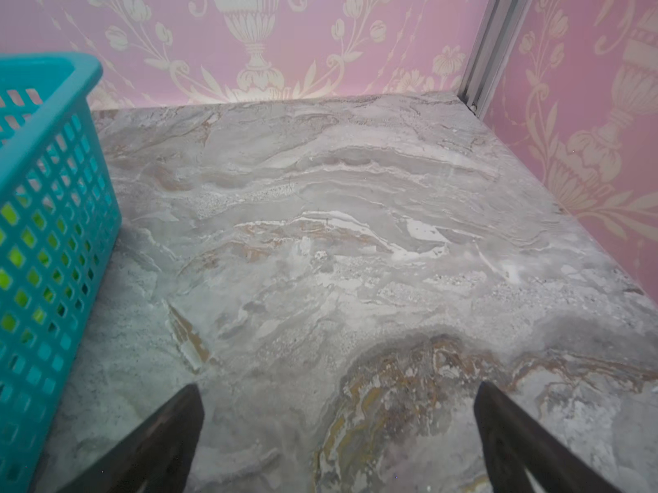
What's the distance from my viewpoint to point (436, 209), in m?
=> Approximately 0.247 m.
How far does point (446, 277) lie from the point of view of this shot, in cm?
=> Approximately 20.3 cm.
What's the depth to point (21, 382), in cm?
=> Approximately 12.4 cm.
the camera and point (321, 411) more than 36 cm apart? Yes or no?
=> No.
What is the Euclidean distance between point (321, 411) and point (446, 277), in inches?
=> Approximately 4.8 in.
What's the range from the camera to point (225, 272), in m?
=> Approximately 0.204 m.
